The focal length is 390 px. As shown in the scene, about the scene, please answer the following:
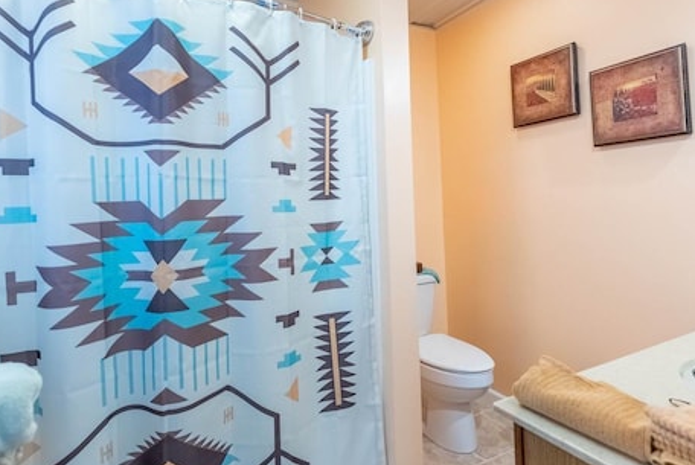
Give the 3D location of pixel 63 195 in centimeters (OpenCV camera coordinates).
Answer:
(-78, -10, 100)

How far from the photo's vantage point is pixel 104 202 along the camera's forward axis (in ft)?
3.51

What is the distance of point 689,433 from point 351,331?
3.36 ft

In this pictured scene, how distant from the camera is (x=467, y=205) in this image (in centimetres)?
239

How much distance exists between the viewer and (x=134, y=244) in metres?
1.12

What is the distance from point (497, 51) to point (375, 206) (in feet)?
4.22

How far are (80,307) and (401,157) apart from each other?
1166mm

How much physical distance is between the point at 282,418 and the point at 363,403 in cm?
34

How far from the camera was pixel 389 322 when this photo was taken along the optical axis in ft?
5.05

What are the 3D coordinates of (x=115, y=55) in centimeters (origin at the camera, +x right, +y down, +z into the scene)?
(-69, -52, 106)

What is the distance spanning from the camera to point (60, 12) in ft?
3.18

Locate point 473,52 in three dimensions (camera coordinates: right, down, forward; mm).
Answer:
(734, -1067, 2246)

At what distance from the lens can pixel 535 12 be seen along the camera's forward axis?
1.92 m

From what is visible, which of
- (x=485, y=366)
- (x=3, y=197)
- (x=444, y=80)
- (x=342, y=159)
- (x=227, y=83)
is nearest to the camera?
(x=3, y=197)

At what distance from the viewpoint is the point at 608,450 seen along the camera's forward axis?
0.73 meters

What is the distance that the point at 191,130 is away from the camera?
3.84 feet

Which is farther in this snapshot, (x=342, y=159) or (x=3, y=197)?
(x=342, y=159)

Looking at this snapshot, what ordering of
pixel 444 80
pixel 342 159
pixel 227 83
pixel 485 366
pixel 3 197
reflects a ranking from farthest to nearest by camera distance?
1. pixel 444 80
2. pixel 485 366
3. pixel 342 159
4. pixel 227 83
5. pixel 3 197

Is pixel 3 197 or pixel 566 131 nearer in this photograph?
pixel 3 197

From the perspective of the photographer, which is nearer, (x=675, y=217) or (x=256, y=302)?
(x=256, y=302)

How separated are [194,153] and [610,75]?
1.73 metres

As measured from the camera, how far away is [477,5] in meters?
2.17

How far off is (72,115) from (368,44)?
3.50 feet
